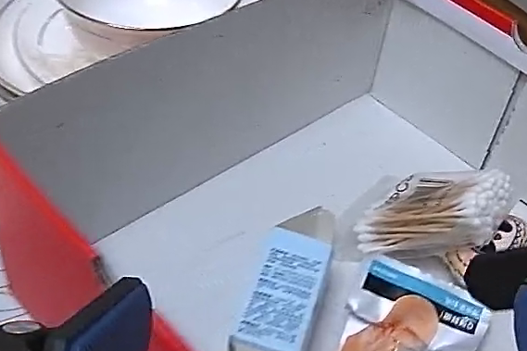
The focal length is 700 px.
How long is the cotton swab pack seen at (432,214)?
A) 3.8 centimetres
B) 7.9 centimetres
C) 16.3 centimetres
B
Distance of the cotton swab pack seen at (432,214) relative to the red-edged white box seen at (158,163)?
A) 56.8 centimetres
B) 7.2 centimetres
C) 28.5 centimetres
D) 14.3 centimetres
D
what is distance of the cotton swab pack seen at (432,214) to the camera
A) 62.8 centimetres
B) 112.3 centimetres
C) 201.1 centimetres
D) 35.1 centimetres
D
